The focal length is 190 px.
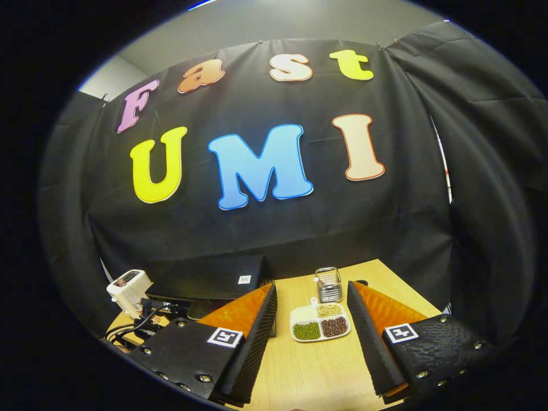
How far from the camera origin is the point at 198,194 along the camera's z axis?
64.2cm

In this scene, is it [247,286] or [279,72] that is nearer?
[247,286]

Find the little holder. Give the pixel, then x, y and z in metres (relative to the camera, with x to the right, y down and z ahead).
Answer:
(328,284), at (0.154, 0.269, 0.478)

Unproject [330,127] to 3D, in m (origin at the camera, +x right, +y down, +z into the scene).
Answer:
(0.194, -0.328, 0.590)

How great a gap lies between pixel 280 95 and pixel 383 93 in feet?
1.487

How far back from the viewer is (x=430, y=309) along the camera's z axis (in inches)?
10.88

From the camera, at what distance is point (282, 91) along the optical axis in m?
0.579

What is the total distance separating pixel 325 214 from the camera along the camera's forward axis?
635 mm

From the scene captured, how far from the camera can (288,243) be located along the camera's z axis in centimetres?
65.4

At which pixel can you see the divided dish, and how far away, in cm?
(319, 327), 36.2 cm

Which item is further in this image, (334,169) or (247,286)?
(334,169)

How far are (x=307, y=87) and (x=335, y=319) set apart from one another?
90.2 centimetres

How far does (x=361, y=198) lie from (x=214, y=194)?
1.774 feet

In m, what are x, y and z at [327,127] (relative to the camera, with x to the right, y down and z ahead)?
(0.183, -0.329, 0.590)

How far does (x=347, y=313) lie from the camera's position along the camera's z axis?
392 millimetres

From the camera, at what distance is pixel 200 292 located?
0.364 m

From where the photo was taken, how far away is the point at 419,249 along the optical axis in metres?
0.570

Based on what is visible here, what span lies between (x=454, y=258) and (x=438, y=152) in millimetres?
547

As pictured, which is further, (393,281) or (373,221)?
(373,221)
